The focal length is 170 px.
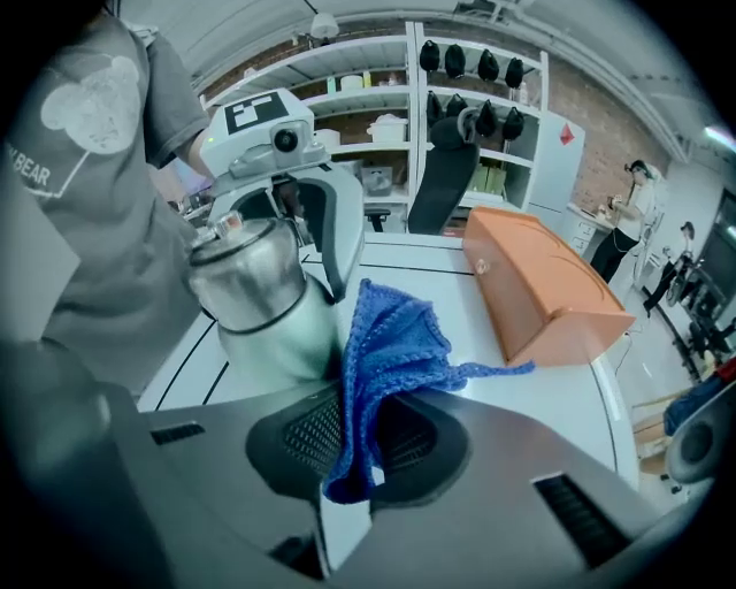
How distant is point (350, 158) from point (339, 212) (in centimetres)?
202.1

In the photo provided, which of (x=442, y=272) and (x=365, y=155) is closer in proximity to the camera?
(x=442, y=272)

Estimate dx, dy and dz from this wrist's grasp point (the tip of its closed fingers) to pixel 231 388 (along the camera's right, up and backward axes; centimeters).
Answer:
(-13.3, -4.5, -3.4)

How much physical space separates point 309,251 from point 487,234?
0.305m

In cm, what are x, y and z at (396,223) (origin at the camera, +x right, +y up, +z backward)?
(26.9, 64.3, -153.0)

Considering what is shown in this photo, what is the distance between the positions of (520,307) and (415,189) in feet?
4.687

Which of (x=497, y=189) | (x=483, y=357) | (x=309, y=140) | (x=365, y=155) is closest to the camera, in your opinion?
(x=309, y=140)

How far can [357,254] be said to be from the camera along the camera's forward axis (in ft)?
0.308

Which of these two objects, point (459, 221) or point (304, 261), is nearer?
point (304, 261)

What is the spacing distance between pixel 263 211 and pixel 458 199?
2.074 ft

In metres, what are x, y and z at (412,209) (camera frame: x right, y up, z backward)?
(0.269, 0.496, -0.959)

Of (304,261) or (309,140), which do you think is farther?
(304,261)

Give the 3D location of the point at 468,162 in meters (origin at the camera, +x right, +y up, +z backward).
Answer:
(0.336, 0.432, -0.447)

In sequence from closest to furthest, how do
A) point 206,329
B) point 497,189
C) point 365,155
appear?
1. point 206,329
2. point 497,189
3. point 365,155

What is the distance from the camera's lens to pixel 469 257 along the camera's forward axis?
0.864 ft

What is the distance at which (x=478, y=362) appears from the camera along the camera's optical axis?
0.490ft

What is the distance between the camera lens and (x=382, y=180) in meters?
1.256

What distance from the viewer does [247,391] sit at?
5.53 inches

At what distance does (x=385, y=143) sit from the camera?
1075mm

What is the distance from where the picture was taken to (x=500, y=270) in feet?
0.555

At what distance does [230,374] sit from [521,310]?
0.299 m

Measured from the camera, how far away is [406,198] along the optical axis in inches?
51.92

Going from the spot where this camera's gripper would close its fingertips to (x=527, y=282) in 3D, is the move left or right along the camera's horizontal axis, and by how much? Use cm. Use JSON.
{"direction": "right", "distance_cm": 15.1}

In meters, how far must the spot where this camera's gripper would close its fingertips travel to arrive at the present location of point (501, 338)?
0.160

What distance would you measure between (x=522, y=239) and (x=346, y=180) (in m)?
0.235

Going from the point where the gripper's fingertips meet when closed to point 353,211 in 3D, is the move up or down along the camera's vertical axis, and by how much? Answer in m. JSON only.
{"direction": "up", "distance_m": 0.104}

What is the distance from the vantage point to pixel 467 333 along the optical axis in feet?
0.575
